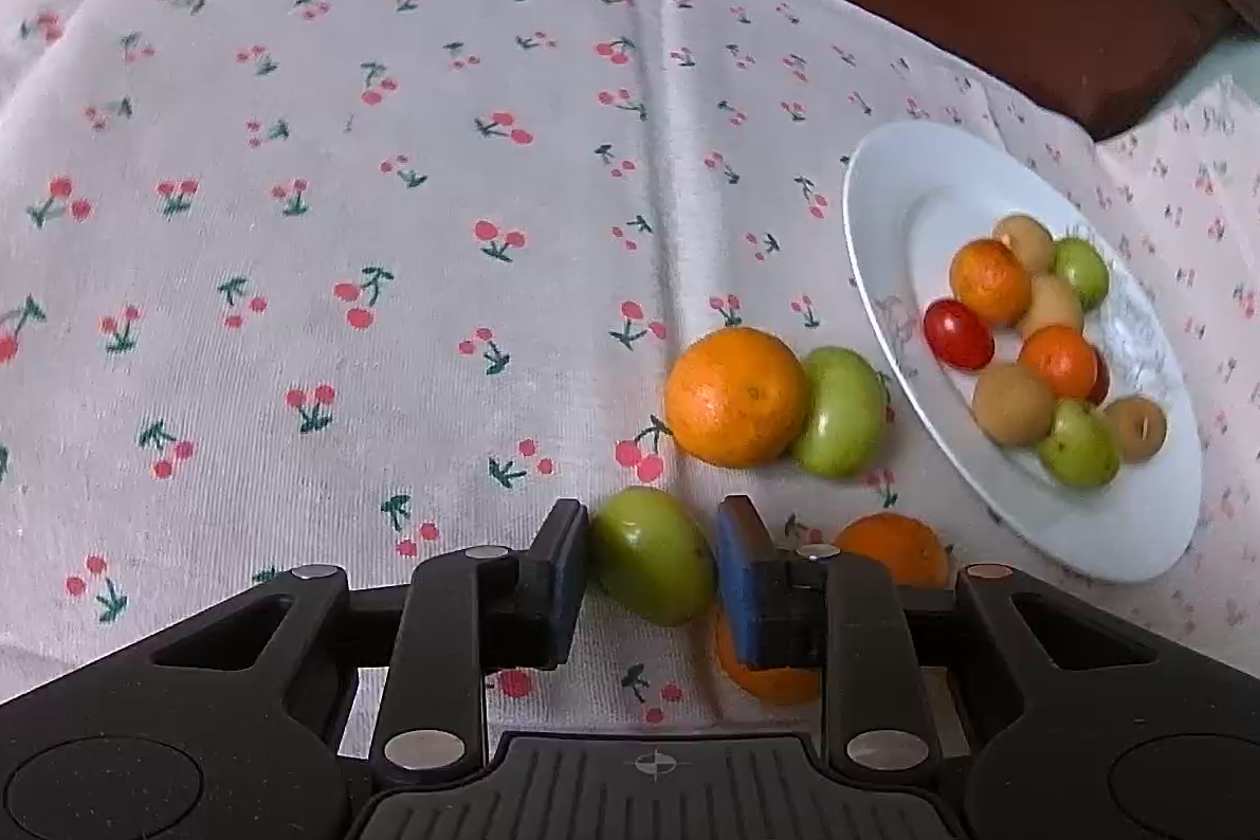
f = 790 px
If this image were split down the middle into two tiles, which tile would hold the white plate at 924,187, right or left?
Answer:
Right.
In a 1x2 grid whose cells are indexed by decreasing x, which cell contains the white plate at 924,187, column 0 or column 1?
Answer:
Column 0.
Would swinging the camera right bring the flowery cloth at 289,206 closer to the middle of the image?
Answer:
No.
